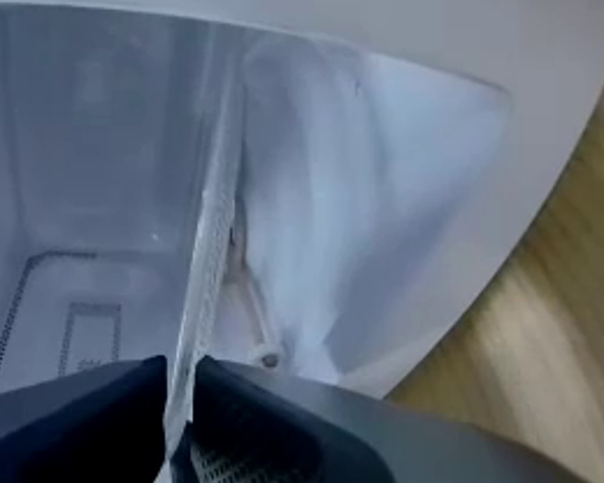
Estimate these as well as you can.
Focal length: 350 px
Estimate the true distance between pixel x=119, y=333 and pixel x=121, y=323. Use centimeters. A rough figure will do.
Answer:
~1 cm
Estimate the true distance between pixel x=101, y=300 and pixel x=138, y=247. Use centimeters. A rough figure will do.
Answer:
~8 cm
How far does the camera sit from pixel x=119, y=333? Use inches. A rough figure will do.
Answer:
~12 in
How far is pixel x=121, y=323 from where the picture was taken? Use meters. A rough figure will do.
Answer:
~0.32 m
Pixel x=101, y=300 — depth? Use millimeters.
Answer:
~323 mm
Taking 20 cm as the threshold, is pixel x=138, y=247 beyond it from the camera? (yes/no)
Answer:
Yes
